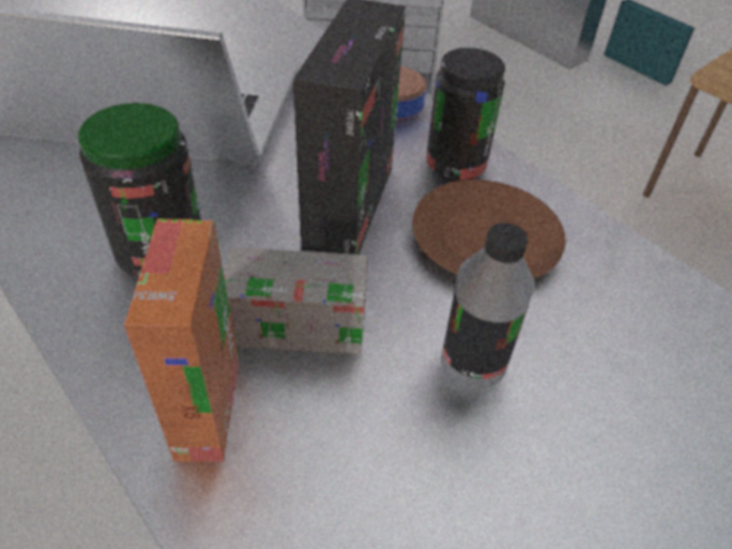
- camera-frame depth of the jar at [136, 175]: 21.2 inches
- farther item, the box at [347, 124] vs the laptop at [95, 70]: the laptop
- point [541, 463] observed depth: 20.1 inches
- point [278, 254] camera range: 22.3 inches
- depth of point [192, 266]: 16.4 inches
